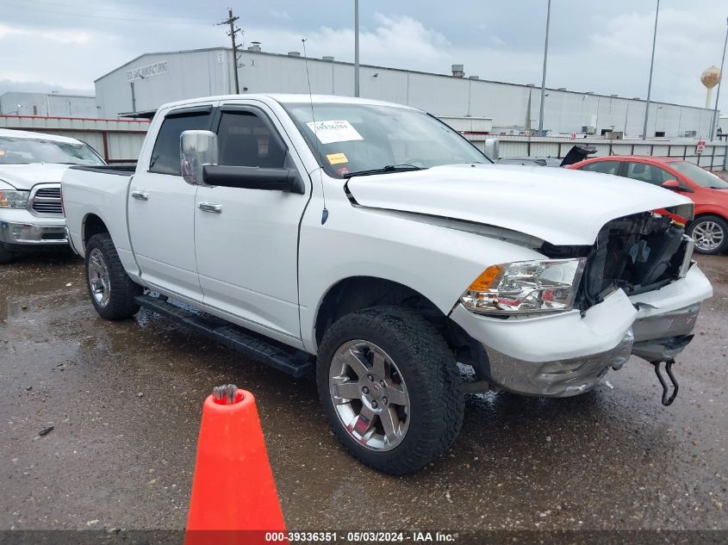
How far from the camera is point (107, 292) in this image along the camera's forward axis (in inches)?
209

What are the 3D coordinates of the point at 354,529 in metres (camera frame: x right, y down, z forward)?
(-0.04, 1.13, 2.57)

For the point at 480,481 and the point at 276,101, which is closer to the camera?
the point at 480,481

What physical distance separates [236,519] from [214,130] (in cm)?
285

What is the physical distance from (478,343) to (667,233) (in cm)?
142

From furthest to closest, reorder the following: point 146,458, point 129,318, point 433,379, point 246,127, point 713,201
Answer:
point 713,201
point 129,318
point 246,127
point 146,458
point 433,379

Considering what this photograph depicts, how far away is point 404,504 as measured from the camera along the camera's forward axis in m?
2.72

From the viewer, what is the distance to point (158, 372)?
4.31m

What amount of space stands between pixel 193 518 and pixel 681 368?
3907 millimetres

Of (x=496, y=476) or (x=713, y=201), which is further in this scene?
(x=713, y=201)

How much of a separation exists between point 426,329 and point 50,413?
98.8 inches

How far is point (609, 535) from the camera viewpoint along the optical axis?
8.24 feet

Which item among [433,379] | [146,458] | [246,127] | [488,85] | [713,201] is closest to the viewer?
[433,379]

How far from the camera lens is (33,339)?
504cm

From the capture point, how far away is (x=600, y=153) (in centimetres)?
3006

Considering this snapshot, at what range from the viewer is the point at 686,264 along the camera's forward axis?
3359 millimetres

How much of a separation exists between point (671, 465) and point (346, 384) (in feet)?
5.79

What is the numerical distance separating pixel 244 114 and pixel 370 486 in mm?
2404

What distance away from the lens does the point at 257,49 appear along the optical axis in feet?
149

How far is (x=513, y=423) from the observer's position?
3.53 meters

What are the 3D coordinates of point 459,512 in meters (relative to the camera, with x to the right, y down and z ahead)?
(0.44, 1.10, 2.66)

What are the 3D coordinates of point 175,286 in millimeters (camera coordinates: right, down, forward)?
(-1404, 103, 4324)

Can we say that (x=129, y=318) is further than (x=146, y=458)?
Yes
